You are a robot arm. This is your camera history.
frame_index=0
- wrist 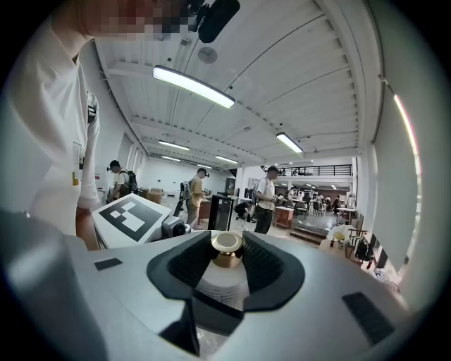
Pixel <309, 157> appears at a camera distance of 3.36 m.
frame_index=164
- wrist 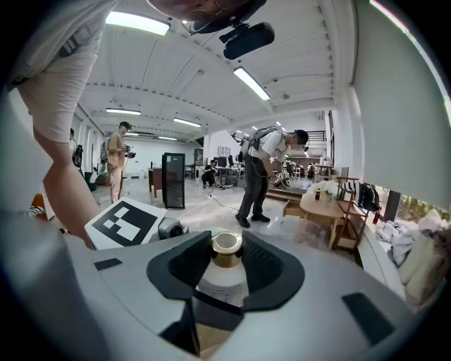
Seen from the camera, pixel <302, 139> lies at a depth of 1.10 m.
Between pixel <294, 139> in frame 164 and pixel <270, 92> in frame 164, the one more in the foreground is pixel <294, 139> in frame 164.
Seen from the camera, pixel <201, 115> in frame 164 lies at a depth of 3.96 m.
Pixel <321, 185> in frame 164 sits 2.17 m from the camera.
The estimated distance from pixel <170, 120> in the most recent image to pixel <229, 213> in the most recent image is 4.86 m.
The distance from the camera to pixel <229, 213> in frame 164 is 1.95 m.
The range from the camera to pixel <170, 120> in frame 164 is 4.19 m.
